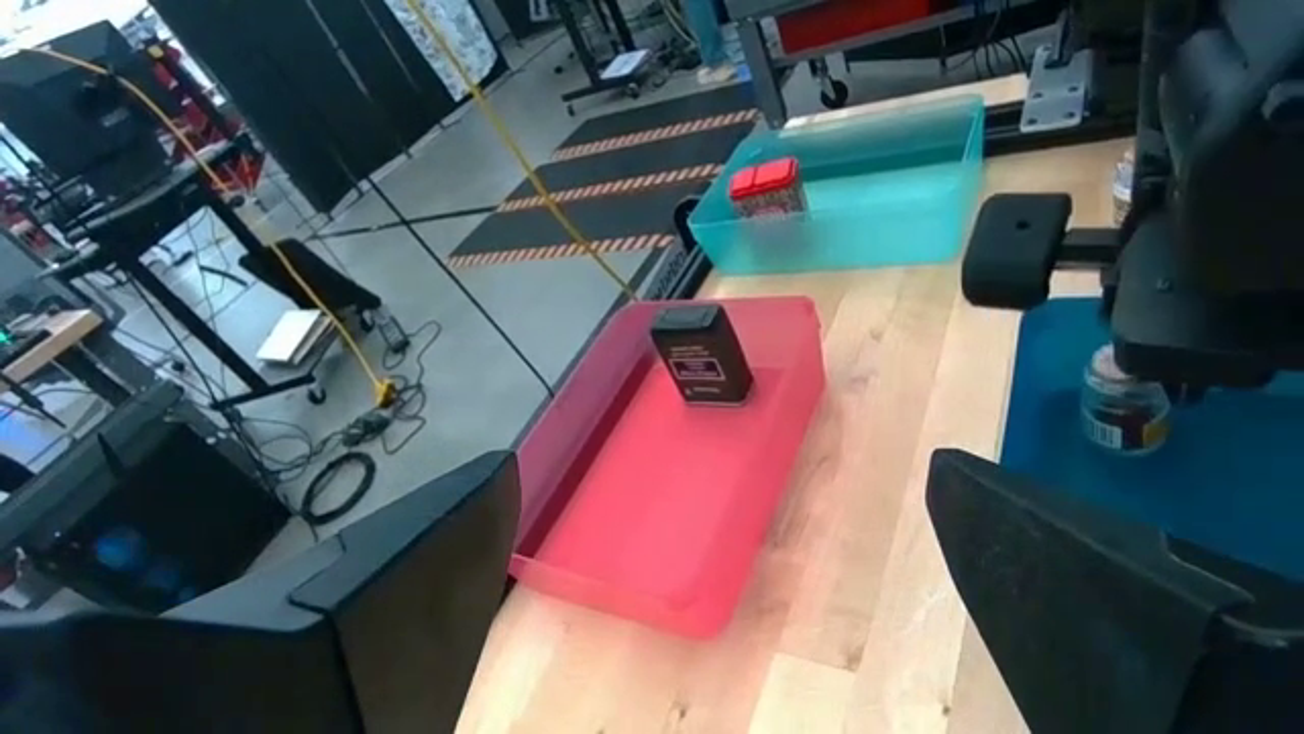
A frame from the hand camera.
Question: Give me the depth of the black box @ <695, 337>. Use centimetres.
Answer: The distance between the lens and the black box @ <695, 337> is 49.9cm.

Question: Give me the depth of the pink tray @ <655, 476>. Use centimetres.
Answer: The distance between the lens and the pink tray @ <655, 476> is 51.1cm.

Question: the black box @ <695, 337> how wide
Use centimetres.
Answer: A grasp on the black box @ <695, 337> requires a jaw opening of about 6.3cm.

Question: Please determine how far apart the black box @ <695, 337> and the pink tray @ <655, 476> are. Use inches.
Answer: The real-world distance between the black box @ <695, 337> and the pink tray @ <655, 476> is approximately 4.4in.

